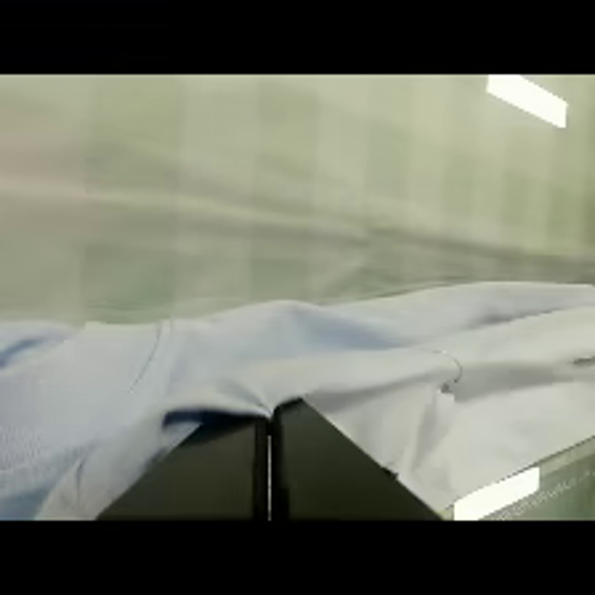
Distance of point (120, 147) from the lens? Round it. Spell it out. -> twenty-three centimetres
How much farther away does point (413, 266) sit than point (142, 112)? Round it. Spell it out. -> thirteen centimetres
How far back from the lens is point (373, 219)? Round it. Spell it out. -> thirty-four centimetres
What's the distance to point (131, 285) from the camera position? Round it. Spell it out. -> twenty-four centimetres
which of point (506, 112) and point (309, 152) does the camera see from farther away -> point (506, 112)
